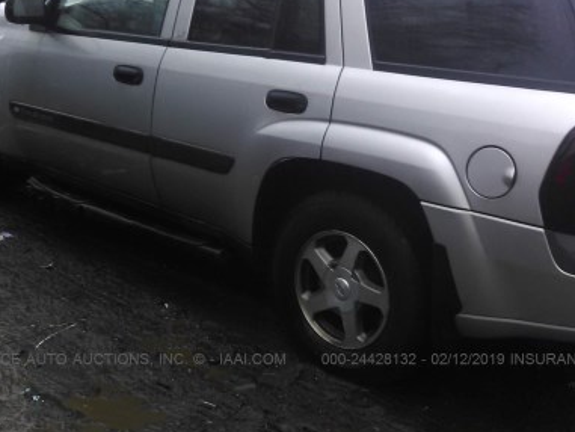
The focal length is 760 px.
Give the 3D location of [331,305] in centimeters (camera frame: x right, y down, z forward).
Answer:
(18, 37, 318)

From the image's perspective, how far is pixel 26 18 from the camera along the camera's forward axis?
4.17 m

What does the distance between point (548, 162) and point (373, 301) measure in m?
0.92

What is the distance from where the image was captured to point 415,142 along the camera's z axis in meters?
2.72

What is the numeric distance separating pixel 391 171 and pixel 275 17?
0.96 m

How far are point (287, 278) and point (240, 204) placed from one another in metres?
0.40

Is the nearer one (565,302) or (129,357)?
(565,302)

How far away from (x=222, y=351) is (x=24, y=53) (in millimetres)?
2167

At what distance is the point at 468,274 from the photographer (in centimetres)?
270

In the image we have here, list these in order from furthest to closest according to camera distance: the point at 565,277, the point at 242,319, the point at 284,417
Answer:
the point at 242,319
the point at 284,417
the point at 565,277

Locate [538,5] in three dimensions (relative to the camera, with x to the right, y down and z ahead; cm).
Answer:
(88, -74, 259)

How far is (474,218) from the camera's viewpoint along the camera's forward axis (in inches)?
103

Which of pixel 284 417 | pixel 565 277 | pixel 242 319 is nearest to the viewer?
pixel 565 277

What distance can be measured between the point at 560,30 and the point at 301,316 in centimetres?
158

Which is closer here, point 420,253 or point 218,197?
point 420,253

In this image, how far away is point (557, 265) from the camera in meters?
2.52

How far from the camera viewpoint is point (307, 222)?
313cm

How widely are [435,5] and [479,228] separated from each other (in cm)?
87

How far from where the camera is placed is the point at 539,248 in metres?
2.53

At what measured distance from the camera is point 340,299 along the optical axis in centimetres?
313

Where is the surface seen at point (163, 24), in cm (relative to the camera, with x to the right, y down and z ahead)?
(-60, -93, 367)

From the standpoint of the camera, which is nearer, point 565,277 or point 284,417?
point 565,277

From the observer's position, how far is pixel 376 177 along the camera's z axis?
2870 mm
